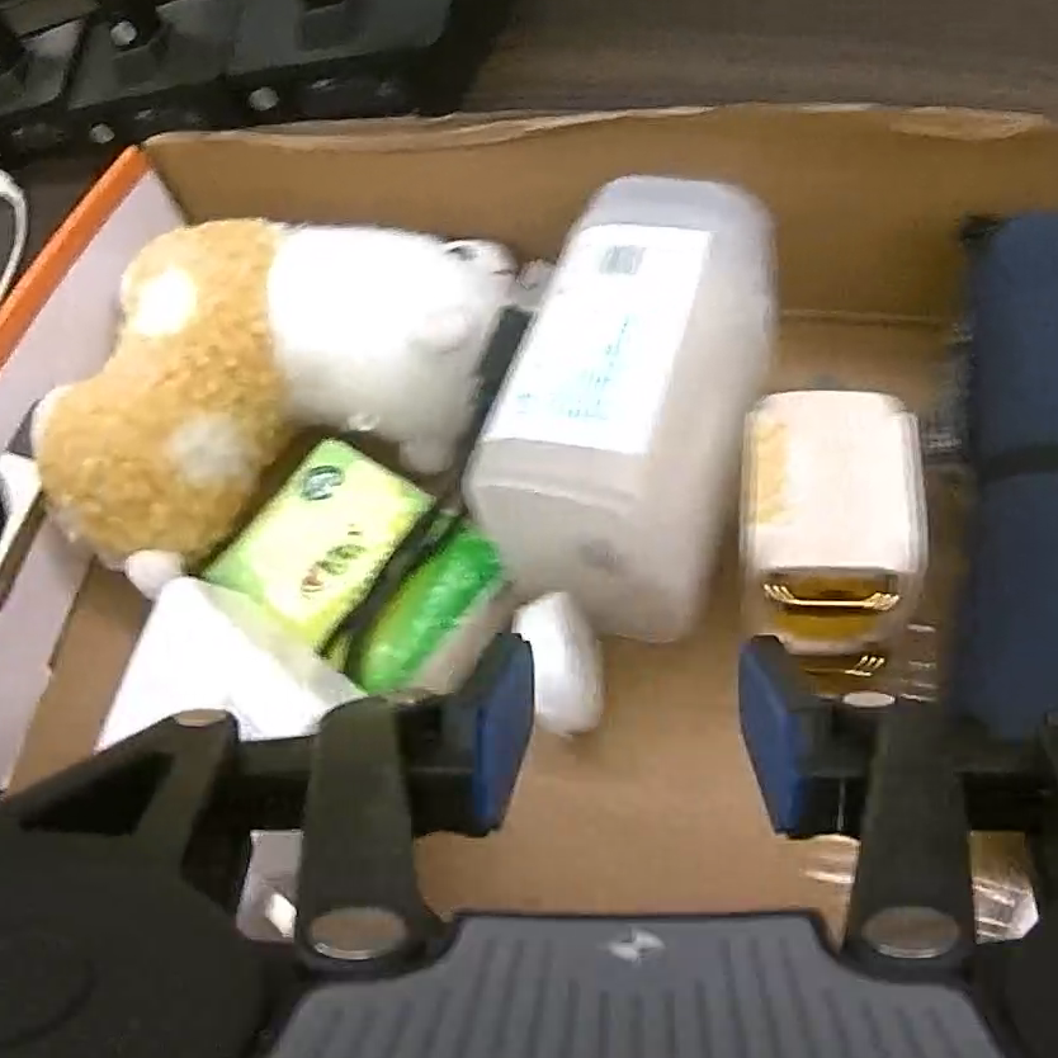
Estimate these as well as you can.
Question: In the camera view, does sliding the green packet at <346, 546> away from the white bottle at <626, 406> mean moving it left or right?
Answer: Left

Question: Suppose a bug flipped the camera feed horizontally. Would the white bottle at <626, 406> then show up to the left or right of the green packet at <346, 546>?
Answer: Left

